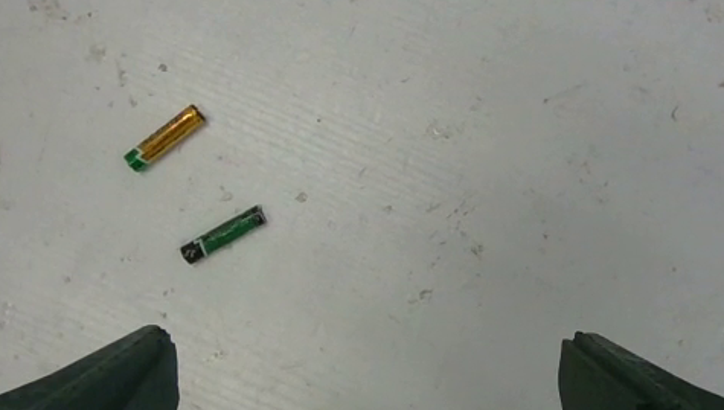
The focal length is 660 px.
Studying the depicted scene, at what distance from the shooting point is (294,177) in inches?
13.06

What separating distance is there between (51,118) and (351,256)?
0.539ft

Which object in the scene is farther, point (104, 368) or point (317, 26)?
point (317, 26)

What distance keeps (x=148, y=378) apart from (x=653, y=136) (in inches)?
11.21

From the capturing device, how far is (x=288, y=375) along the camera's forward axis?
32.3 centimetres

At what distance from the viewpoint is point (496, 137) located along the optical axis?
332 mm

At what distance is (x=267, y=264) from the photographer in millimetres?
328

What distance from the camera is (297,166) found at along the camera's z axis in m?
0.332

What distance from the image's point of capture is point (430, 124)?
1.093ft

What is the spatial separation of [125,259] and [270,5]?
145mm

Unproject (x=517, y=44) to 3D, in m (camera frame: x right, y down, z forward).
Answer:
(0.078, -0.080, 0.336)

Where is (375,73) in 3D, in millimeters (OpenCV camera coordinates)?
(7, -65, 336)

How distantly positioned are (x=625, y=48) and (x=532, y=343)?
0.156 metres

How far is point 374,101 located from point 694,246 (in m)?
0.176

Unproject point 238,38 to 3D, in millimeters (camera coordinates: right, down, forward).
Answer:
(-61, -82, 338)

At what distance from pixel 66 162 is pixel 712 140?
0.324 meters

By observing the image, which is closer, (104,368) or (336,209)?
(104,368)

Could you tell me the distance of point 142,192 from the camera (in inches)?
13.06

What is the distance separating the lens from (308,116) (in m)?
0.334

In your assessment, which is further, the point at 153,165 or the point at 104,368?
the point at 153,165

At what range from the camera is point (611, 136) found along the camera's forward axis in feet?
1.089
